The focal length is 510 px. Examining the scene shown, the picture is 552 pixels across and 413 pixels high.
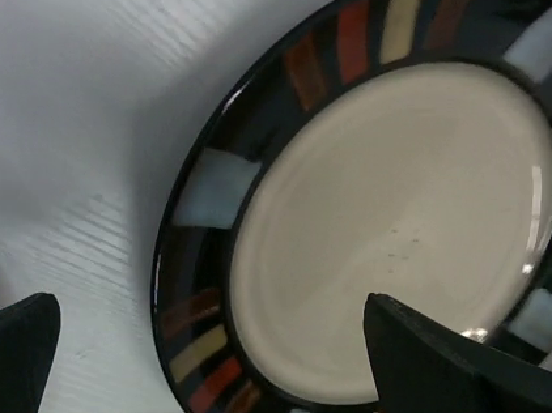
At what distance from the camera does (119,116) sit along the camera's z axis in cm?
16.8

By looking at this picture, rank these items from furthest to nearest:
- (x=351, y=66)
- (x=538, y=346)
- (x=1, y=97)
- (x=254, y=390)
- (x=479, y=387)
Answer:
(x=538, y=346) > (x=254, y=390) > (x=351, y=66) > (x=1, y=97) > (x=479, y=387)

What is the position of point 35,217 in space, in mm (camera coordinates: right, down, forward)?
(-82, 4, 167)

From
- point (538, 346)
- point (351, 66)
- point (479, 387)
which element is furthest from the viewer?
point (538, 346)

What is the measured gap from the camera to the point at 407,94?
0.202 metres

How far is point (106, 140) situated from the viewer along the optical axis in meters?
0.168

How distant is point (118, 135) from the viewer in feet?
0.555

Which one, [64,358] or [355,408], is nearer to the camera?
[64,358]

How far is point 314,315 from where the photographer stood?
0.229m

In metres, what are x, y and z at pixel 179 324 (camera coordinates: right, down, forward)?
(-0.035, 0.043, 0.180)

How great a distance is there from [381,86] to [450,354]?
0.119m

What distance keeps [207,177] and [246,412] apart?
10.8 cm

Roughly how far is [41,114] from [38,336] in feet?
0.234

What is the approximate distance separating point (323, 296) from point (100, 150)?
0.115 metres

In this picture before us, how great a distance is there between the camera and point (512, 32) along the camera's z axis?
0.635 feet

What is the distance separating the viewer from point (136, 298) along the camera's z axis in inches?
7.57

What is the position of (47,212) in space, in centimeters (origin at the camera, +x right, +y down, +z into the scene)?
(-7.8, 0.2, 16.9)

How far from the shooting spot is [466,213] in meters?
0.240

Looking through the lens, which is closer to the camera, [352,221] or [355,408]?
[352,221]

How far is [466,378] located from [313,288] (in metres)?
0.137

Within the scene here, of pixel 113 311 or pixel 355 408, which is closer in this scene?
pixel 113 311

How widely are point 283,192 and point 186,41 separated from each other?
0.212ft

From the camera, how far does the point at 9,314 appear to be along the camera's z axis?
11.6 cm
